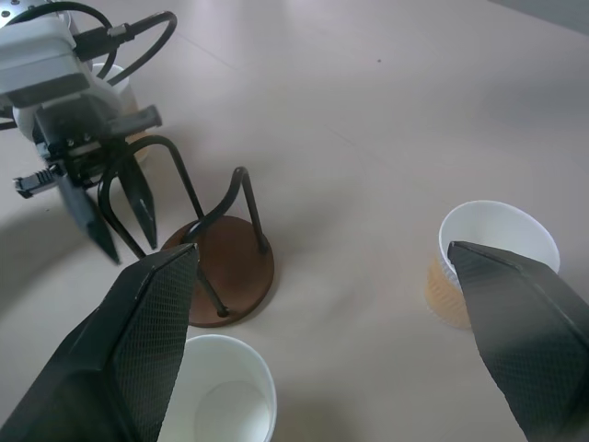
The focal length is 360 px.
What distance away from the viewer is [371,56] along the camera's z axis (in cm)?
48.9

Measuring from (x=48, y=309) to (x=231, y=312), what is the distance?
0.157 m

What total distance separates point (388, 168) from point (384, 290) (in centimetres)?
13.7

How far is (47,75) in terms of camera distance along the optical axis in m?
0.171

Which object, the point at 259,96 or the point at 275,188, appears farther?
the point at 259,96

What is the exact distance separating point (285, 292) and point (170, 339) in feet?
0.740

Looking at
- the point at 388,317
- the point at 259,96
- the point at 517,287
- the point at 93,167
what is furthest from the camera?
the point at 259,96

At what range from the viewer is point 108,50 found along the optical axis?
20.1cm

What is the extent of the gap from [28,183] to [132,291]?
0.692 ft

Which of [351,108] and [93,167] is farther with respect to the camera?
[351,108]

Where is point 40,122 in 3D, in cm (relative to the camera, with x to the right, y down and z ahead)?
(-14.4, -5.7, 20.7)

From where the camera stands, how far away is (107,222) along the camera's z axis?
0.749 ft

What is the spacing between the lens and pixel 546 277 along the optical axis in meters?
0.071

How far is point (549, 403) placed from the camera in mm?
65

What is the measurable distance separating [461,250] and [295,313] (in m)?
0.211

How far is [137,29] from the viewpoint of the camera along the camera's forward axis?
0.697 feet

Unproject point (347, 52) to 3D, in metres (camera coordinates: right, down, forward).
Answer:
(0.080, -0.235, 0.498)

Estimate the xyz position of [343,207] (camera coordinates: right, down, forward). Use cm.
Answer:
(5.2, -1.4, 34.9)

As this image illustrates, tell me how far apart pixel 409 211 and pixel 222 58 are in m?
0.339

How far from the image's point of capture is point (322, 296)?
0.984 ft

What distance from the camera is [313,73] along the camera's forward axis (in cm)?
47.2

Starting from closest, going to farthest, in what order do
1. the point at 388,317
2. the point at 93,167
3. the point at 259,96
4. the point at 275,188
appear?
the point at 93,167
the point at 388,317
the point at 275,188
the point at 259,96

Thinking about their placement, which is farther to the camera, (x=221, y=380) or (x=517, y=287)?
(x=221, y=380)
